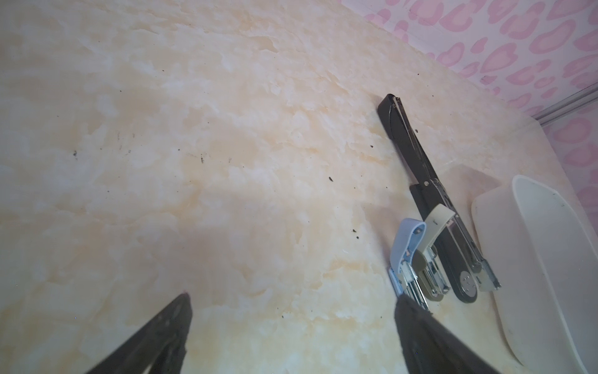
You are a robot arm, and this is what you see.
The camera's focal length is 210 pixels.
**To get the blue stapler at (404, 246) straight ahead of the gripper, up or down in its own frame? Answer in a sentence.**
In the gripper frame, pointing straight at the blue stapler at (404, 246) requires the gripper to move down.

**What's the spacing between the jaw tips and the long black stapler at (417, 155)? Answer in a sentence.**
Right now, the long black stapler at (417, 155) is 0.288 m from the gripper tips.

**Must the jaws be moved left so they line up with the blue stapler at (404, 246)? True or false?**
false

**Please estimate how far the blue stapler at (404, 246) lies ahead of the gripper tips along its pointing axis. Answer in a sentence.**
Moving straight along its axis, the tool tip reaches the level of the blue stapler at (404, 246) after 0.101 m.

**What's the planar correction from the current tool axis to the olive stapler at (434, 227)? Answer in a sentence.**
The alignment correction needed for the olive stapler at (434, 227) in the gripper frame is 0.149 m right and 0.043 m down.

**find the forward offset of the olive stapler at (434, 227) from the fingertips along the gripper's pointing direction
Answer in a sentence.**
Along the gripper's pointing direction, the olive stapler at (434, 227) lies ahead of the fingertips by 0.111 m.

